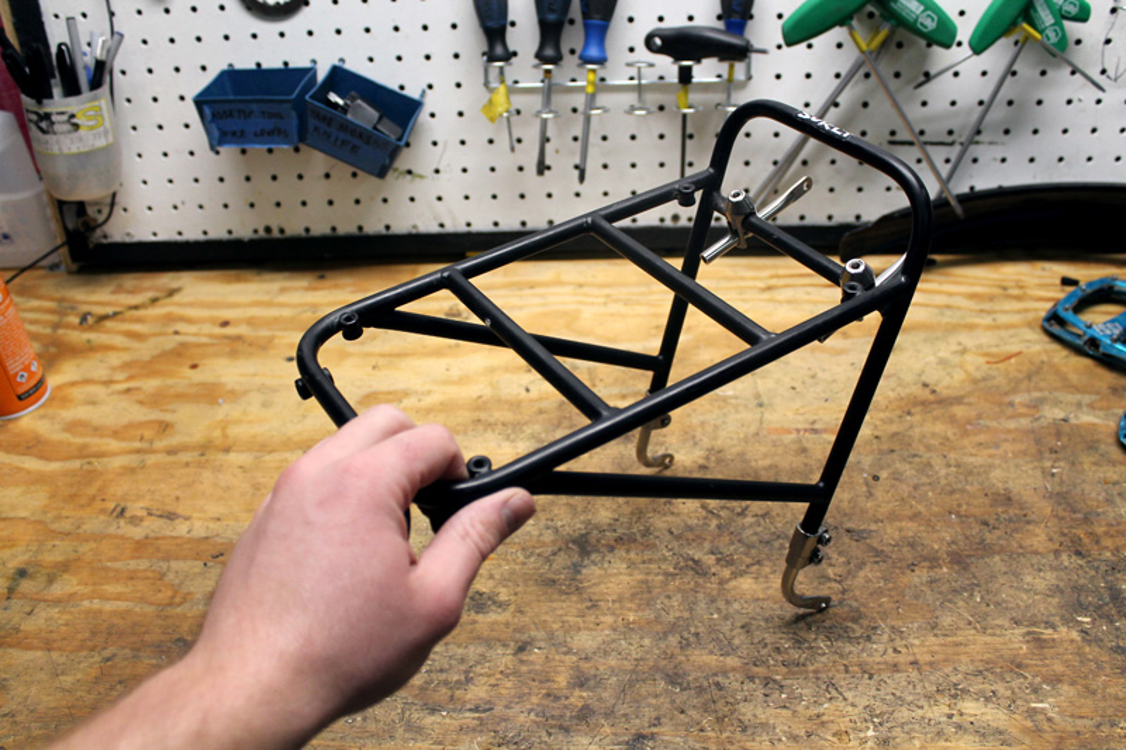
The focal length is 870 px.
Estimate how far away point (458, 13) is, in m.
0.820
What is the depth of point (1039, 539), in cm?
61.0
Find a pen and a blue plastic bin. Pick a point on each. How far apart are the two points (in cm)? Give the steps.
Pen: pixel (76, 52), depth: about 77.6 cm
Blue plastic bin: pixel (255, 106), depth: about 77.6 cm
Gap in the image plane: about 16.6 cm
Depth gap = 77.6 - 77.6 = 0.0 cm
Total distance = sqrt(gap in the image plane^2 + depth gap^2) = sqrt(16.6^2 + 0.0^2) = 16.6 cm
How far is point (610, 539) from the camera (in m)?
0.623
